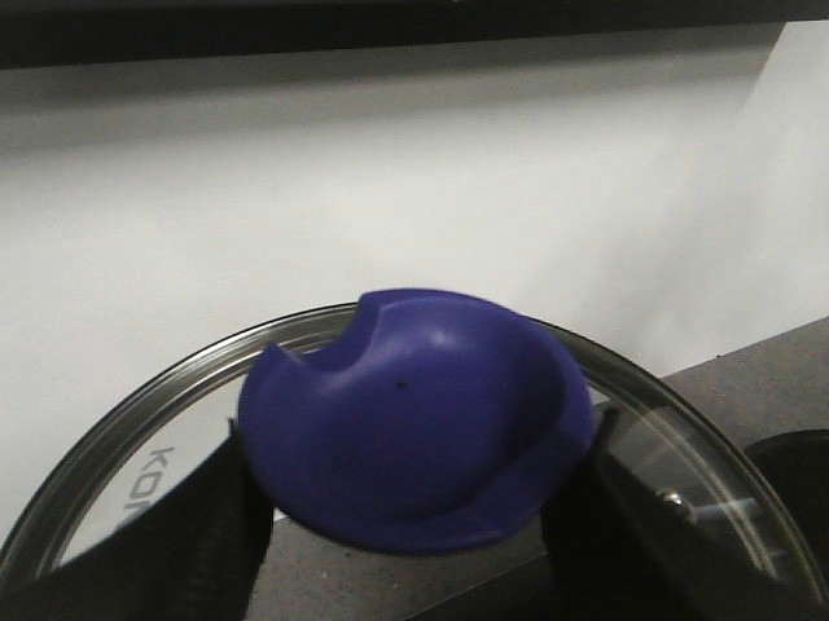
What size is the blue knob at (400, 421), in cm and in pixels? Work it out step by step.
True size: about 5.6 cm
Endpoints: (238, 421), (591, 421)
Size in the image = 591 - 238 = 353 px
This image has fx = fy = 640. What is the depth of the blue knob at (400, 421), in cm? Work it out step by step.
Depth = focal length * true size / size in the image = 640 * 5.6 / 353 = 10.2 cm
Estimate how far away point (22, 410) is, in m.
0.306
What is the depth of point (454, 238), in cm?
38.7
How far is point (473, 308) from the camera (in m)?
0.129
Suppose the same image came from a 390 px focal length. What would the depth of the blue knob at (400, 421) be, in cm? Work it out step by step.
Depth = focal length * true size / size in the image = 390 * 5.6 / 353 = 6.2 cm
